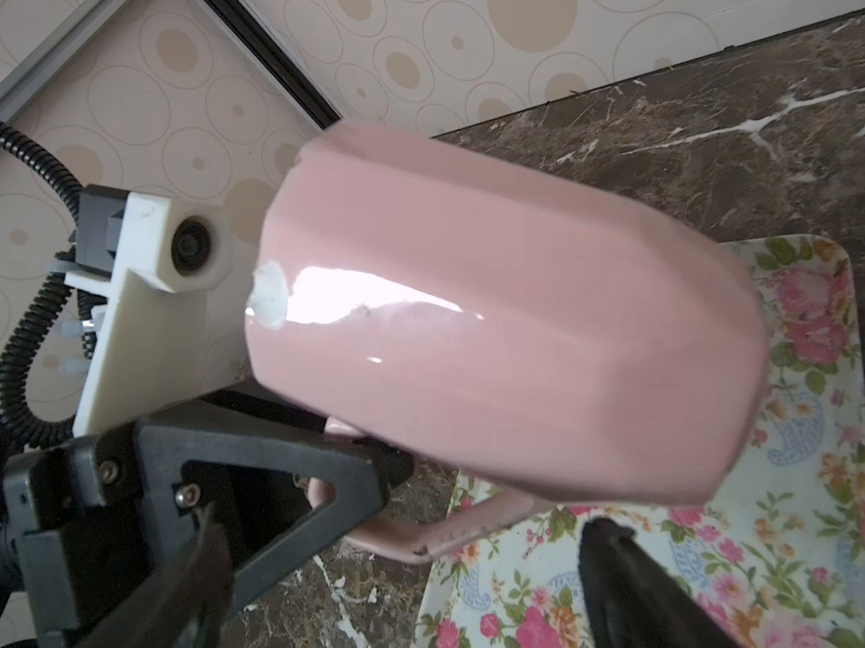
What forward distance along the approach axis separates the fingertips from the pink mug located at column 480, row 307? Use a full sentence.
The fingertips would draw level with the pink mug located at column 480, row 307 after a forward move of 13 millimetres.

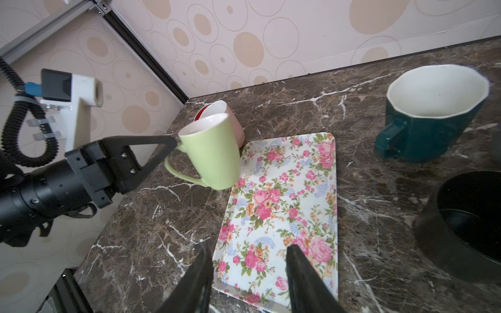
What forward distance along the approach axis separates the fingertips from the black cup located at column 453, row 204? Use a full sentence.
The fingertips would draw level with the black cup located at column 453, row 204 after a forward move of 105 millimetres.

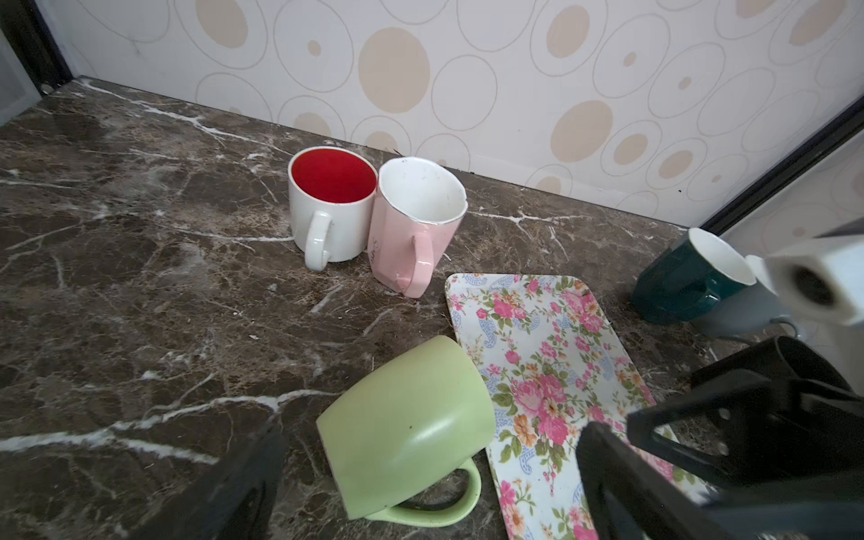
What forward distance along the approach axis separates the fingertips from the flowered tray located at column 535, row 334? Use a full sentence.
The fingertips would draw level with the flowered tray located at column 535, row 334 after a forward move of 216 millimetres.

